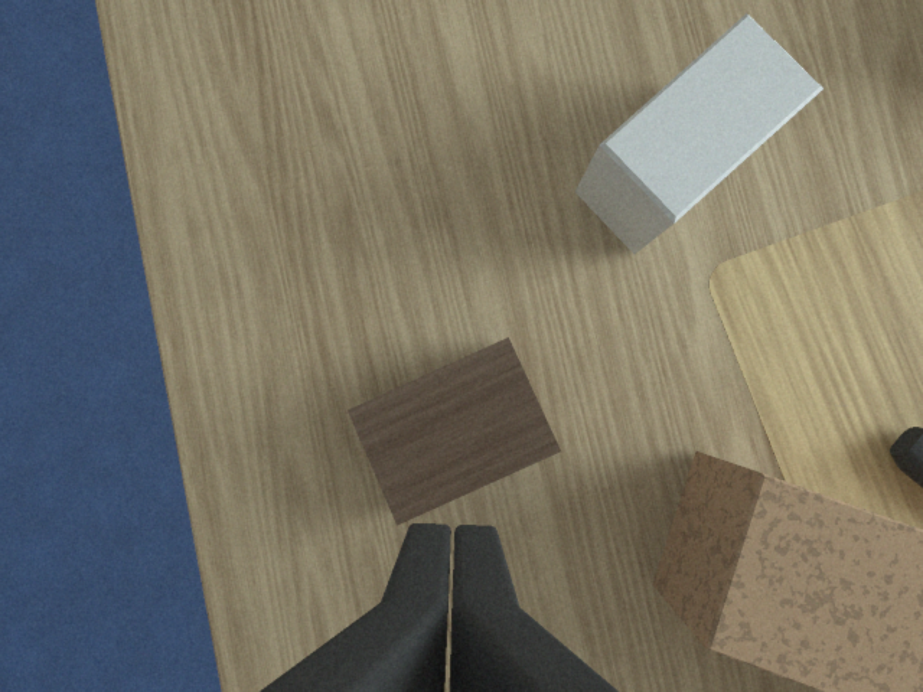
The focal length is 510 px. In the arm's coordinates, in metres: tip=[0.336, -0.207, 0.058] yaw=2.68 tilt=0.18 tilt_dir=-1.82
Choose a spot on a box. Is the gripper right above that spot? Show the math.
Box: at (795, 581)
Where the gripper would land: (462, 489)
Error right in the picture: about 0.106 m
Error up in the picture: about -0.019 m
Picture right, in the arm's axes = (cos(yaw), sin(yaw)) = (cos(2.68), sin(2.68)) = (-0.895, 0.445)
Picture up, in the arm's axes = (-sin(yaw), cos(yaw)) = (-0.445, -0.895)
Move = error right * picture right + error up * picture up = 0.106 * (-0.895, 0.445) + (-0.019) * (-0.445, -0.895) = (-0.086, 0.064) m
New position = tip + move = (0.336, -0.207) + (-0.086, 0.064) = (0.250, -0.143) m
Length of the move = sqrt((-0.086)^2 + 0.064^2) = 0.107 m
Lined up (within 0.02 m)? 0.107 >= 0.02, so no
